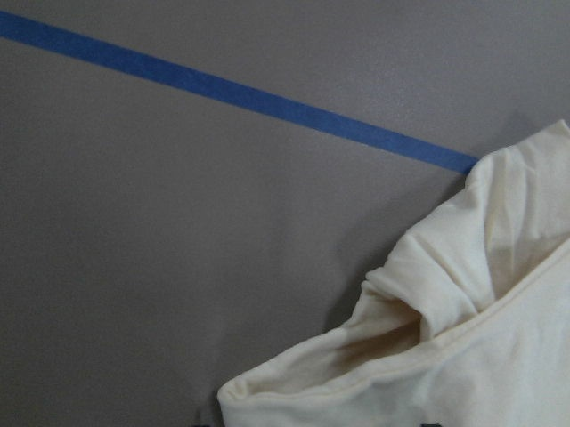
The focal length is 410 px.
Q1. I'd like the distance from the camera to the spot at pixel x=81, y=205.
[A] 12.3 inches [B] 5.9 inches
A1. B

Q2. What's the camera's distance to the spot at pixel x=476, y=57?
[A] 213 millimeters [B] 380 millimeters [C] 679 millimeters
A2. A

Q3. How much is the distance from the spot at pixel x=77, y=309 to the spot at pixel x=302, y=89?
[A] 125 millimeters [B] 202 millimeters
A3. A

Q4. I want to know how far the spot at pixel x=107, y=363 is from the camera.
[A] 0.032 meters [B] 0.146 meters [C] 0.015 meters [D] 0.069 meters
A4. B

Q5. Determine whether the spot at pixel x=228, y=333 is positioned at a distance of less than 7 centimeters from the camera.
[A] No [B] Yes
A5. A

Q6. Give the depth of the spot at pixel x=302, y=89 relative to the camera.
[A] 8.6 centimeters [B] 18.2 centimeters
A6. B

